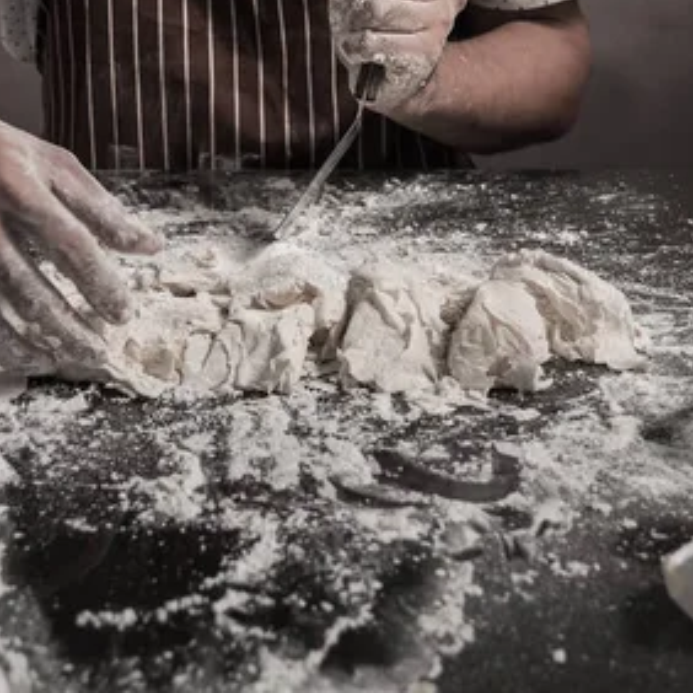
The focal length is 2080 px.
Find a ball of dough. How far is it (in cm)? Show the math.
Position in the image: (500, 340)
Endpoints: (490, 387), (512, 281)
Size in the image = sqrt((512 - 490)**2 + (387 - 281)**2) = 108 px
Real size ~ 5.4 cm
Depth = focal length * real size / size in the image = 2080 * 5.4 / 108 = 104.0 cm
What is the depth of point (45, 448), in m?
0.98
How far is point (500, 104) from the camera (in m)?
1.42
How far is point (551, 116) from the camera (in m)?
1.47
